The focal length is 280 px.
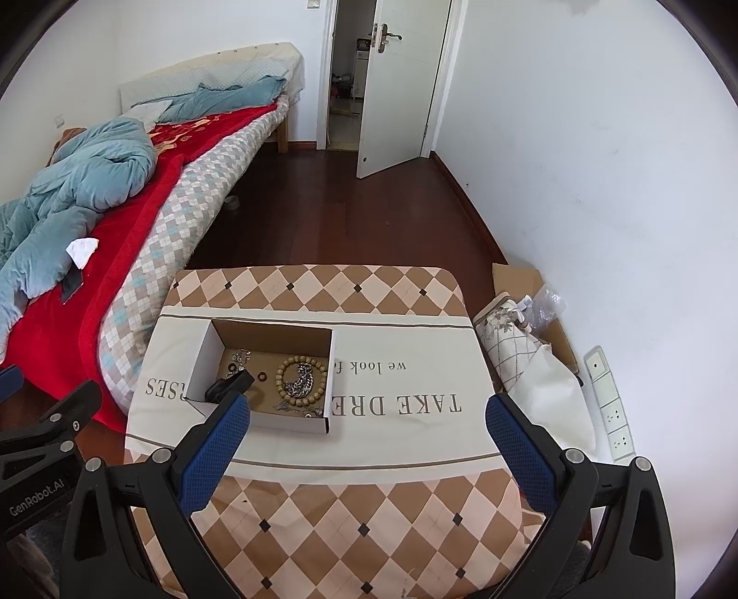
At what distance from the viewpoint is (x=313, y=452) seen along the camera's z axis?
1.085ft

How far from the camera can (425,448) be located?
1.142 feet

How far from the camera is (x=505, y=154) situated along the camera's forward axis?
44.07 inches

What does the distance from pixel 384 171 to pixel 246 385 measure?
1897 millimetres

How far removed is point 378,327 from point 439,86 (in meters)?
2.155

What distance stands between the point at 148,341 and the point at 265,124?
4.145 ft

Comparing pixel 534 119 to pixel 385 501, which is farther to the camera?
pixel 534 119

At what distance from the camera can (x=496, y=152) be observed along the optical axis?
118.3 cm

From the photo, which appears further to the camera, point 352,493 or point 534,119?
point 534,119

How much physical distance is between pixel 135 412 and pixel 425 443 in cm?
44.1

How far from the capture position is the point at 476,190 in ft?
4.837

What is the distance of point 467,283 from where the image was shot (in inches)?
48.56

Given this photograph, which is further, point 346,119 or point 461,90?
point 346,119

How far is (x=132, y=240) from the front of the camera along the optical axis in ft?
1.540

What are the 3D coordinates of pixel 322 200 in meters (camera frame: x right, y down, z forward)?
(-0.252, -0.642, 1.520)

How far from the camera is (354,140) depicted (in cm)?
224.6

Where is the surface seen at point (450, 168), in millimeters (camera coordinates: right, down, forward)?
(606, -1050, 1814)
